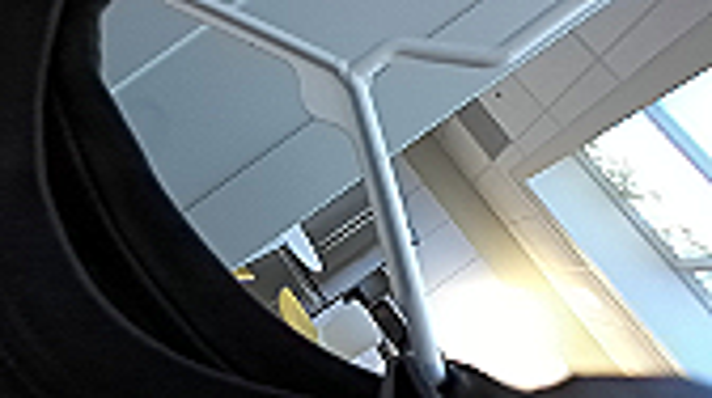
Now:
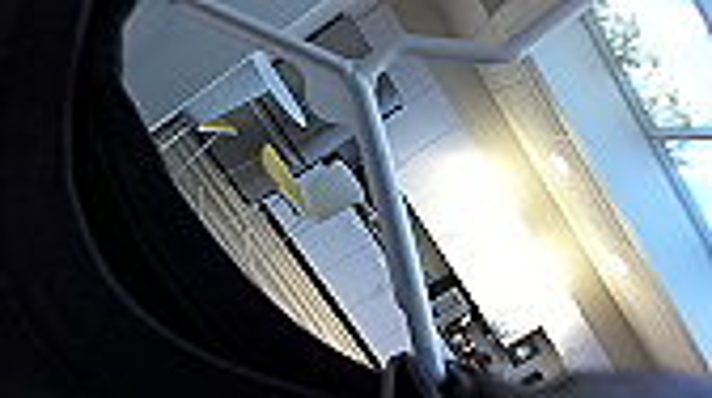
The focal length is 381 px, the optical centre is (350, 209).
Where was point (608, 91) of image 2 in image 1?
[620, 223]
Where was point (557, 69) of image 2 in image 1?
[563, 205]
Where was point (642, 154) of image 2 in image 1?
[672, 285]
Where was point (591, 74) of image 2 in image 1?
[598, 208]
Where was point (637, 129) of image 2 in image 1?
[661, 260]
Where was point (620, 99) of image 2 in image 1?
[634, 231]
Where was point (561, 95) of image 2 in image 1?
[572, 227]
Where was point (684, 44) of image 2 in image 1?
[679, 180]
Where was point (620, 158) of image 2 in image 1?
[650, 290]
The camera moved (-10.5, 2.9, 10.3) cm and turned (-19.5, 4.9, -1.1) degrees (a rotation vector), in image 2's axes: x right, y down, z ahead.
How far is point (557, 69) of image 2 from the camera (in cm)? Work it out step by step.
Same point in image 1: (563, 205)
Lens distortion: small
With the camera's turn undone = (563, 205) rotated by (19.5, -4.9, 1.1) degrees = (535, 77)
Parallax in x = 535 − 557 = -22 px
Pixels from centre = 535 − 350 = 185 px
Depth = (focal length × move right − pixels from centre × move ahead) ÷ parallax = (381 × (-10.5) − 185 × 10.3) ÷ (-22) = (-4000.5 − 1905.5) ÷ (-22) = -5906 ÷ (-22) = 268.5 cm
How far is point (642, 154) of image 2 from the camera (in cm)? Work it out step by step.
Same point in image 1: (672, 285)
Lens distortion: small
With the camera's turn undone = (672, 285) rotated by (19.5, -4.9, 1.1) degrees = (617, 159)
Parallax in x = 617 − 642 = -25 px
Pixels from centre = 617 − 350 = 267 px
Depth = (focal length × move right − pixels from centre × move ahead) ÷ parallax = (381 × (-10.5) − 267 × 10.3) ÷ (-25) = (-4000.5 − 2750.1) ÷ (-25) = -6750.6 ÷ (-25) = 270.0 cm
